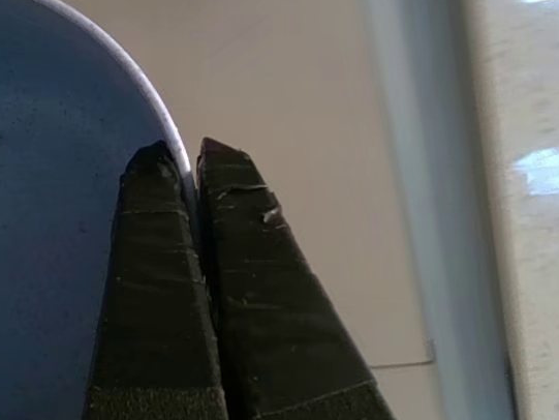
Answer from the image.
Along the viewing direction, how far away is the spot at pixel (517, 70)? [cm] Estimated at 25.2 cm.
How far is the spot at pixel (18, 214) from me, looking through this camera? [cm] Depth: 15.6 cm.
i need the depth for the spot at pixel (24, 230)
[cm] It's 15.6 cm away.
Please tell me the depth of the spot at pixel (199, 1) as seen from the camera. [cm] 24.9 cm from the camera.
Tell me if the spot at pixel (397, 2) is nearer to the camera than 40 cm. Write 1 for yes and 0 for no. 1
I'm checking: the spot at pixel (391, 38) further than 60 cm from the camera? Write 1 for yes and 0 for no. 0
